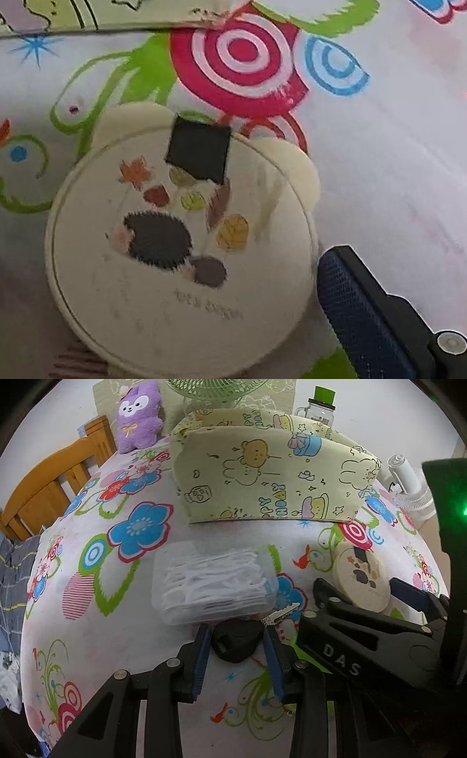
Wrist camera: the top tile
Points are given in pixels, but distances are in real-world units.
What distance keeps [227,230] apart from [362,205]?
0.049 m

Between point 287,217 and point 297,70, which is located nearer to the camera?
point 287,217

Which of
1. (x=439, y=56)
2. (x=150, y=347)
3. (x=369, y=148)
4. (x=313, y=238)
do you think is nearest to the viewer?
(x=150, y=347)

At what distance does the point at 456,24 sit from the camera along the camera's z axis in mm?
192

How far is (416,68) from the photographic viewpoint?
6.72 inches

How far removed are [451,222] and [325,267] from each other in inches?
2.37

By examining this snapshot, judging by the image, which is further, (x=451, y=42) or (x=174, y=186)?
(x=451, y=42)

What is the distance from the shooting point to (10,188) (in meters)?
0.117

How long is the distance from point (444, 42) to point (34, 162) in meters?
0.182

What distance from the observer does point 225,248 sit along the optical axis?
0.116 m

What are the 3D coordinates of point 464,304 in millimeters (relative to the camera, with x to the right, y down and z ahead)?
(81, 41, 134)

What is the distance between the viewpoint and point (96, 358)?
0.105 meters

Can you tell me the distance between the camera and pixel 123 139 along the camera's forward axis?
12.2 cm

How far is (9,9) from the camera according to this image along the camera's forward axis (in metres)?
0.118

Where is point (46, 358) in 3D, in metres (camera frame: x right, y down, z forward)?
(-0.046, 0.046, 0.102)

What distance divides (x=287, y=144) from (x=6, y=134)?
87mm

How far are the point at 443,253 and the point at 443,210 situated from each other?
0.016m

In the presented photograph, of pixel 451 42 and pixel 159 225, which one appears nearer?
pixel 159 225

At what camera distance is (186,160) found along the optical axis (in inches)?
4.85

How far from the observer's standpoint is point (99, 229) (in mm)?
111

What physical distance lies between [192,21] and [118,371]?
0.373 feet

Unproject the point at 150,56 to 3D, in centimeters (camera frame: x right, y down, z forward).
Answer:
(-2.8, -4.6, 14.5)

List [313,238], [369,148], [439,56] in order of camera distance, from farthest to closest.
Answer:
[439,56]
[369,148]
[313,238]
